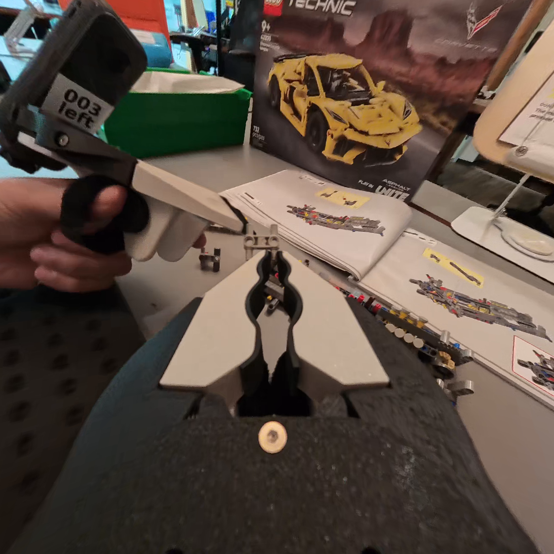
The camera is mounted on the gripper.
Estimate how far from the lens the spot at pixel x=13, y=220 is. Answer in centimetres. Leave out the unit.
15
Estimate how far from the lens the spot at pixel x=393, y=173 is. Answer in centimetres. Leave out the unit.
41
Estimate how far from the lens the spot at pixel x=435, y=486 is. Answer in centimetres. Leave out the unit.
4
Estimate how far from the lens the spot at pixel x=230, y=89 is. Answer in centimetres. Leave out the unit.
47
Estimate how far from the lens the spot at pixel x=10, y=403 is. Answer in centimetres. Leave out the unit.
14
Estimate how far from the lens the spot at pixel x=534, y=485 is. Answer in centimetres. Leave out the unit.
17
